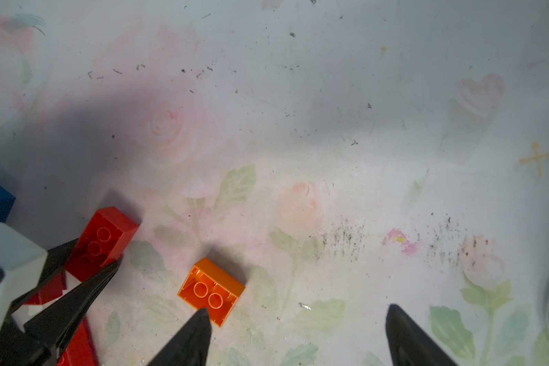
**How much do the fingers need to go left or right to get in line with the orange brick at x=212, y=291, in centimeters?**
Left by 7.1 centimeters

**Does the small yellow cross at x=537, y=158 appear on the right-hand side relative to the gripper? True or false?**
True

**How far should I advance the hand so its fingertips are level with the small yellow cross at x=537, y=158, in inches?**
~4.7 inches

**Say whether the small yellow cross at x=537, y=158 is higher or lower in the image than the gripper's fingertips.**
Higher

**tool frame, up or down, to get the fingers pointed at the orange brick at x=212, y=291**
Down

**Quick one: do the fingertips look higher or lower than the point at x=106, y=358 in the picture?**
Higher

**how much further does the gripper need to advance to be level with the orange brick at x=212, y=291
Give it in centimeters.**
~7.8 centimeters

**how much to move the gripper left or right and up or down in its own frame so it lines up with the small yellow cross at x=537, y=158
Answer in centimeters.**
Right by 20.1 centimeters, then up by 2.0 centimeters

